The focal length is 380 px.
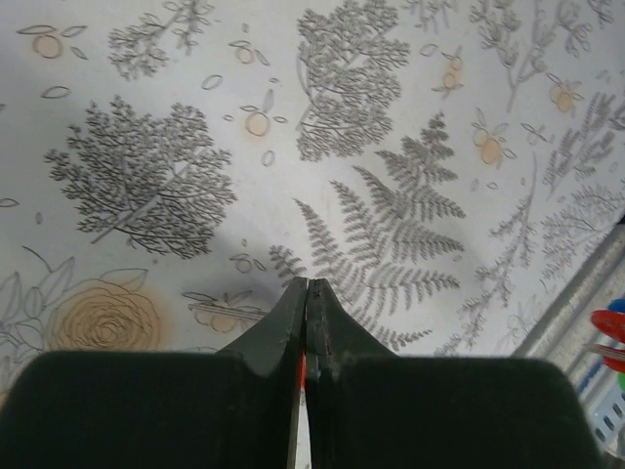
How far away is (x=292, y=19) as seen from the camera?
14.8cm

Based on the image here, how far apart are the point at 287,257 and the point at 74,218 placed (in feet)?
0.27

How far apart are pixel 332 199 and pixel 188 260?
6.5cm

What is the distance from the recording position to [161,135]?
138 mm

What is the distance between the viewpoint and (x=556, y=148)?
8.33 inches

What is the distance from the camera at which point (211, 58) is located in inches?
5.51

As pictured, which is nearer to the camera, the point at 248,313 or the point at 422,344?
the point at 248,313

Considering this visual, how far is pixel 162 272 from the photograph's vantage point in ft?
0.48

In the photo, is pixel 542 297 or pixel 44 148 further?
pixel 542 297

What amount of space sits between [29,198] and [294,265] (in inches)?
3.90

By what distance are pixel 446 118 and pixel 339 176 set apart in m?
0.06

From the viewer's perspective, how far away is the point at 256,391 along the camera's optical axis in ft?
0.14

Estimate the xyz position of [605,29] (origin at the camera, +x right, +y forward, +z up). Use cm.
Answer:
(16.3, 21.1, 11.8)

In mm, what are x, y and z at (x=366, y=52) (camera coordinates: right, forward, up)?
(22, 162, 80)

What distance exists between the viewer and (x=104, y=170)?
0.13 meters

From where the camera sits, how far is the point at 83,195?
132 mm

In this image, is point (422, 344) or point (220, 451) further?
point (422, 344)
